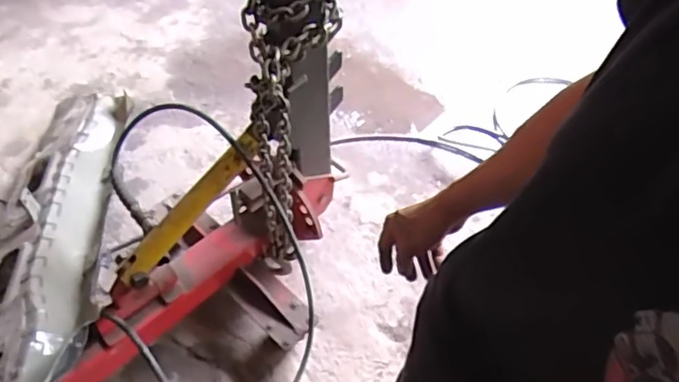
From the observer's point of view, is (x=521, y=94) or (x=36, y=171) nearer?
(x=36, y=171)

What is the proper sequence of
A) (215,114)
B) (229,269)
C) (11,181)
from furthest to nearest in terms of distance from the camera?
(215,114) → (11,181) → (229,269)

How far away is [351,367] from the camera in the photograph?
1.415 metres

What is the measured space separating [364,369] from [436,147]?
0.801 metres

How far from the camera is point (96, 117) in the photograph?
176.0 centimetres

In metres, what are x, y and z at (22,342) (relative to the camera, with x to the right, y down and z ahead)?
(-0.604, 0.290, 1.067)

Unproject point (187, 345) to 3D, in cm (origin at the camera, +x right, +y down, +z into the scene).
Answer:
(-37.9, 38.3, 141.7)

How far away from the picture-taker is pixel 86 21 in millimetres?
2211

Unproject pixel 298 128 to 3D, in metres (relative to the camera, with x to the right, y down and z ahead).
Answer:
(-0.092, -0.139, 1.269)

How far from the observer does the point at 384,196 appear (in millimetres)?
1768

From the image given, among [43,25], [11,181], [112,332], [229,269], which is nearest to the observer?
[112,332]

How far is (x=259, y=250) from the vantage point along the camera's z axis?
1.461m

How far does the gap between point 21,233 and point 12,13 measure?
4.401 feet

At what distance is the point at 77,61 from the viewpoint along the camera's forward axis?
2072 mm

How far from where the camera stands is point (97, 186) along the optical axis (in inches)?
61.82

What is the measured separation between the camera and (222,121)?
1.930 m

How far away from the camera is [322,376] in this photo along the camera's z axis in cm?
138.9

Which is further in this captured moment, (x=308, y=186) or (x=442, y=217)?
(x=308, y=186)

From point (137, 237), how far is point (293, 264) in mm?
488

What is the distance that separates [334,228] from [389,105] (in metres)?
0.578

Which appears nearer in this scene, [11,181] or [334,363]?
[334,363]

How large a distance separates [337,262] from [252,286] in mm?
291

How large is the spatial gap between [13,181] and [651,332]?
1.870 meters
